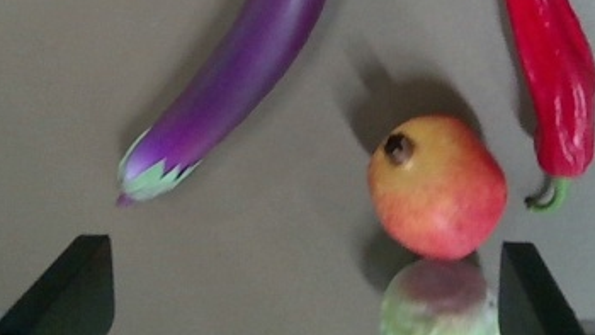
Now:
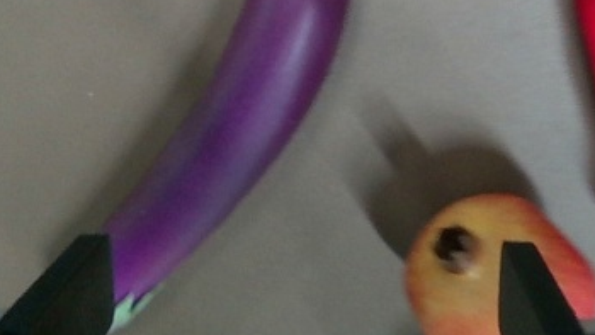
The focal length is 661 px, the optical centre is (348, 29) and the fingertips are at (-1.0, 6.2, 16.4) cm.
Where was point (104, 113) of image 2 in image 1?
[163, 37]
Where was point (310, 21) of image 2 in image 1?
out of view
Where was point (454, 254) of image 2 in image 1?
[396, 151]
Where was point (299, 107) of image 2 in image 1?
[298, 42]
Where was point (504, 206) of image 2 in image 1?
[443, 124]
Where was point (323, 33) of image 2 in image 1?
out of view
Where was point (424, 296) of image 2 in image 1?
[376, 181]
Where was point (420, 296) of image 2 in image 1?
[374, 181]
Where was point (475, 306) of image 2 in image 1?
[408, 188]
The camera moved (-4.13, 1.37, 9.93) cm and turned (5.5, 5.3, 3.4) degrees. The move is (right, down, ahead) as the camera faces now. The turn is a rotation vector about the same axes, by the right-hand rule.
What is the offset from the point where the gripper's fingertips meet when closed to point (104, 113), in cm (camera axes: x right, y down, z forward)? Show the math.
Match in image 1: (163, 37)
Lens distortion: small
Corrected for the turn = (163, 37) rotated by (-5.5, -5.3, -3.4) degrees = (96, 115)
Shift in x = 96 - 104 = -8 px, too small to triangulate
Depth by eye ≈ 29.1 cm
Right of the camera = (x - centre x) × depth / focal length = (104 - 348) × 29.1 / 661 = -10.7 cm
Down from the camera = (y - centre y) × depth / focal length = (113 - 29) × 29.1 / 661 = 3.7 cm
Offset = (right, down, depth) - fingertips = (-10.7, 3.7, 29.1) - (-1.0, 6.2, 16.4) = (-9.7, -2.5, 12.7) cm
Is that point where the fingertips would close? no
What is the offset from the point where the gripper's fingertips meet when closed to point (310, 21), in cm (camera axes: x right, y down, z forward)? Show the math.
Match in image 1: out of view, so can't triangulate
Depth by eye ≈ 23.9 cm
Right of the camera = (x - centre x) × depth / focal length = (310 - 348) × 23.9 / 661 = -1.4 cm
Down from the camera = (y - centre y) × depth / focal length = (21 - 29) × 23.9 / 661 = -0.3 cm
Offset = (right, down, depth) - fingertips = (-1.4, -0.3, 23.9) - (-1.0, 6.2, 16.4) = (-0.4, -6.5, 7.5) cm
Is that point where the fingertips would close? no
